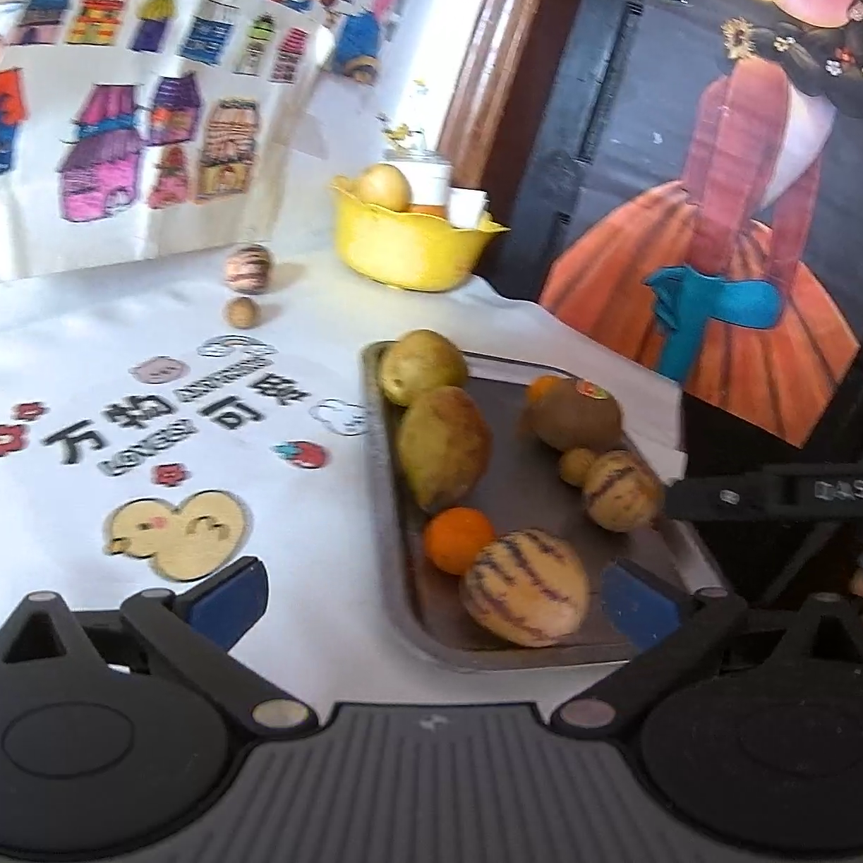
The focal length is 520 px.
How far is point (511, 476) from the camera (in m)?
0.330
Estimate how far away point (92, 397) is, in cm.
26.9
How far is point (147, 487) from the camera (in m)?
0.230
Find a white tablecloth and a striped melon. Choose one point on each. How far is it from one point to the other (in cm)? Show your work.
White tablecloth: pixel (5, 539), depth ≈ 17.0 cm
Striped melon: pixel (523, 600), depth ≈ 19.1 cm
Offset in the image plane ≈ 22.3 cm
Depth offset = 19.1 - 17.0 = 2.1 cm
Distance = √(offset in the image plane² + depth offset²) = √(22.3² + 2.1²) = 22.4 cm
